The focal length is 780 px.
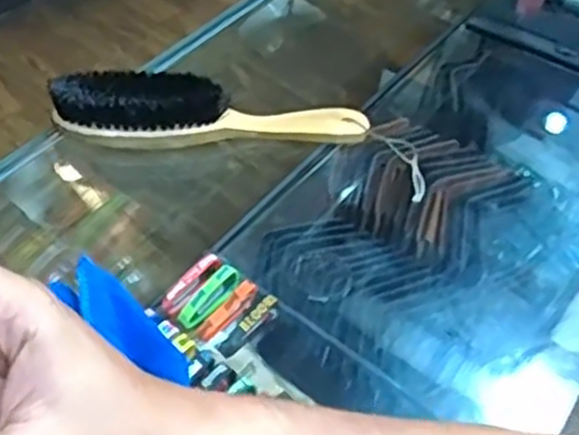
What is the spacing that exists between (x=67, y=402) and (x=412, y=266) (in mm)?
883

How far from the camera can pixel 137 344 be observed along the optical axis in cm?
42.8

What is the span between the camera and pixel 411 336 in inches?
46.12

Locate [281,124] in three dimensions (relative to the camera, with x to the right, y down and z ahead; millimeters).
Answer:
(-9, -73, 607)

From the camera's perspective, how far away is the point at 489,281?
122.1 centimetres

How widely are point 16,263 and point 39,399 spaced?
0.594 m

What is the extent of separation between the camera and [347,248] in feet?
3.639

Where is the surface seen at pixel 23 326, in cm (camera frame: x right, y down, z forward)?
(-10.3, 4.2, 28.8)

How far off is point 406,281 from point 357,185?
0.502 feet

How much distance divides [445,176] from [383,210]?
0.628ft

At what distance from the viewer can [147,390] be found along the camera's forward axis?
0.319 m

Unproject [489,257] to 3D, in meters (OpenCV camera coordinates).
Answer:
(0.304, 0.060, 1.298)

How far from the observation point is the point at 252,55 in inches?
103.05

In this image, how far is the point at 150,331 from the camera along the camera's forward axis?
1.407ft

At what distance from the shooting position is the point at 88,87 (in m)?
0.558

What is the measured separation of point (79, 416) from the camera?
292mm
